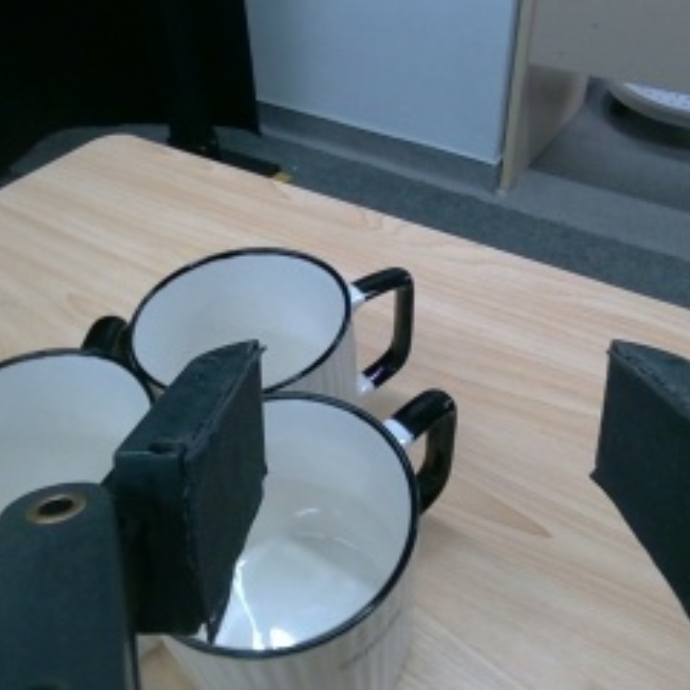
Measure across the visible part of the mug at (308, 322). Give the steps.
True span ≈ 12.8 cm
Opposite edges: (135, 312), (411, 329)
Apparent span = √((411 − 135)² + (329 − 312)²) = 277 px
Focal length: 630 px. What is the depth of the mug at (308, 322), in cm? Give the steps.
Depth = focal length × true span ÷ apparent span = 630 × 12.8 ÷ 277 = 29.1 cm
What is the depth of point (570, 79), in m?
1.698
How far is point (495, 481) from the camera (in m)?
0.300
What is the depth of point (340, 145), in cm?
176.7
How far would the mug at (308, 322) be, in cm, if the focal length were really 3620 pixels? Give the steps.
Depth = focal length × true span ÷ apparent span = 3620 × 12.8 ÷ 277 = 167.3 cm
